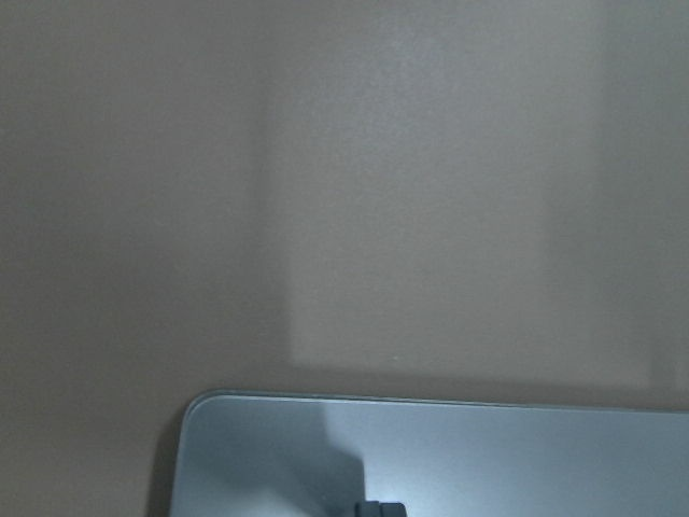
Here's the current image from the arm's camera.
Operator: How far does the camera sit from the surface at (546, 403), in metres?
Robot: Around 0.238 m.
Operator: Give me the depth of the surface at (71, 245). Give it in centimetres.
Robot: Estimated at 16.6 cm.
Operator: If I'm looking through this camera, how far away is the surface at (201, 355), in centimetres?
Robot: Around 18.1 cm.
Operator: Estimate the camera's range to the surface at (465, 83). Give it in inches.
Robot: About 8.8 in from the camera.
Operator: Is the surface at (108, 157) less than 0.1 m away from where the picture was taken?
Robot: No.
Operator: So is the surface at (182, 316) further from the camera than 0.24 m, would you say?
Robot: No.
